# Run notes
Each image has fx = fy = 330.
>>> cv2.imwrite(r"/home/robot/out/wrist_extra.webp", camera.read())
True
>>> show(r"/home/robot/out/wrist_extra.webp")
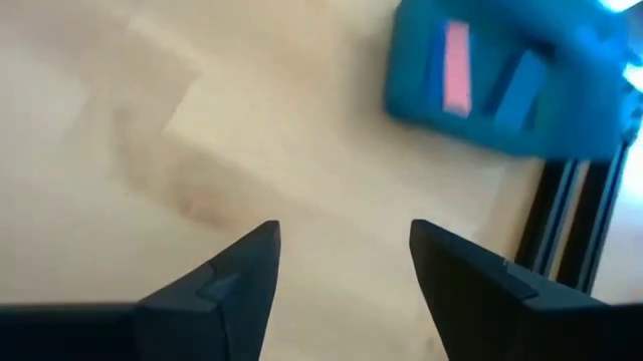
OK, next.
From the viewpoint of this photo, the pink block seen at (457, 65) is 0.242 m away.
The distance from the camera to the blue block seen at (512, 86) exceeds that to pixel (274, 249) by 0.202 m.
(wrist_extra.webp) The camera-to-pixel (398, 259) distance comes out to 0.262 m.
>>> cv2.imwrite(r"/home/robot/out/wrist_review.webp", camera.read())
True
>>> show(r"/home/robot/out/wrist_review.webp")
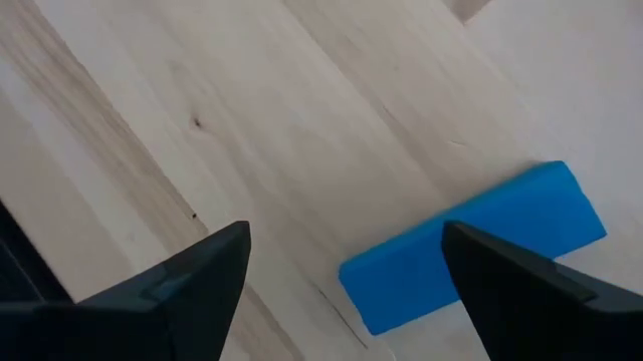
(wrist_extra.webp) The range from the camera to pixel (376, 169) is 0.261 m.
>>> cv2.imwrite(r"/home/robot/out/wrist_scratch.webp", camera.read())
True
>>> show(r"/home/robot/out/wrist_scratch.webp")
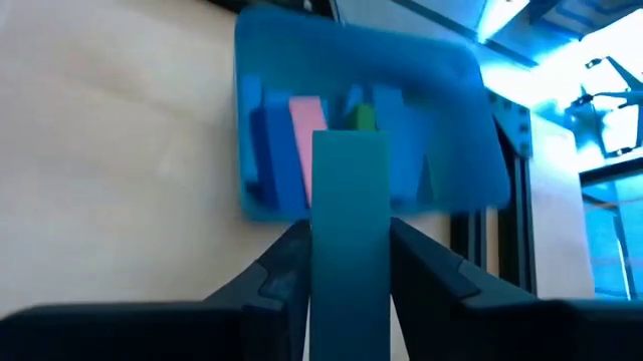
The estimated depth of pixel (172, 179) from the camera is 0.213 m.
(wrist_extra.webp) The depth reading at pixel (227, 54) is 0.233 m.
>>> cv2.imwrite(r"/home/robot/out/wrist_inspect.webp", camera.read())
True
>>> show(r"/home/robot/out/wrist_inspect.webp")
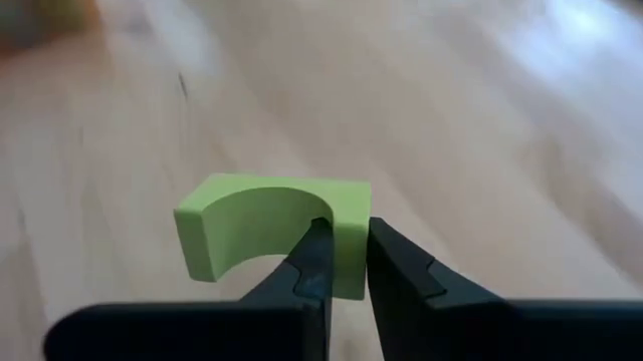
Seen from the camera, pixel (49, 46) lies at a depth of 0.300 m.
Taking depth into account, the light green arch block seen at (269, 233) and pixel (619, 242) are 0.254 m apart.
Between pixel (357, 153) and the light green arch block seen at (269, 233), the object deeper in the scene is pixel (357, 153).
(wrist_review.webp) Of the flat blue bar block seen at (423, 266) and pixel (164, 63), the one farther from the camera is pixel (164, 63).
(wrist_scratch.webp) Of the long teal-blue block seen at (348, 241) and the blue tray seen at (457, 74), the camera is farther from the blue tray.
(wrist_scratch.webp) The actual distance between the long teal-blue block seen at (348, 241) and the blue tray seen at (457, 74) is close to 0.227 m.
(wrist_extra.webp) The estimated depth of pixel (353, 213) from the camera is 0.253 m.
